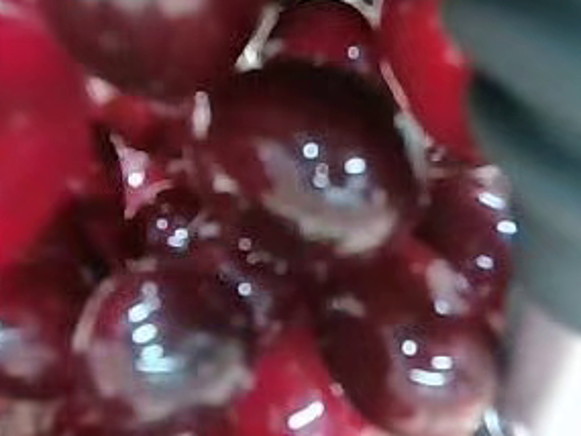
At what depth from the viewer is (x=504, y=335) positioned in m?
0.076

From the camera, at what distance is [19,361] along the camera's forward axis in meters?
0.083

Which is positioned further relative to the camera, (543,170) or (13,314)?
(13,314)

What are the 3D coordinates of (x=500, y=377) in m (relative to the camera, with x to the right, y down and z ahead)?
(0.027, 0.020, 0.077)

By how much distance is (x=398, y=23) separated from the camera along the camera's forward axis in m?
0.084

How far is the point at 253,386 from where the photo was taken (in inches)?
3.44

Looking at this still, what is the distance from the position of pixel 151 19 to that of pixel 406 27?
3.1cm

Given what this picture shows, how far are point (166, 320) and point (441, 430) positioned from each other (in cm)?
3.9

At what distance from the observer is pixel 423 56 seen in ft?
0.272

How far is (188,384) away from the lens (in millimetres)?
76

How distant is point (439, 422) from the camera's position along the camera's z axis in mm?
80

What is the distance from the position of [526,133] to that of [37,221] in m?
0.057

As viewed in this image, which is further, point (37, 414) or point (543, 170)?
point (37, 414)

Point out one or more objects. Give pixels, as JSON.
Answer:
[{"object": "grapes", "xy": [104, 371]}]

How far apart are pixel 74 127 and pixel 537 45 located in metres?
0.055

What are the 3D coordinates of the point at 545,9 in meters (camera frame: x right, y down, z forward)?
(0.020, -0.016, 0.051)

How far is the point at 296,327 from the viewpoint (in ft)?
0.294
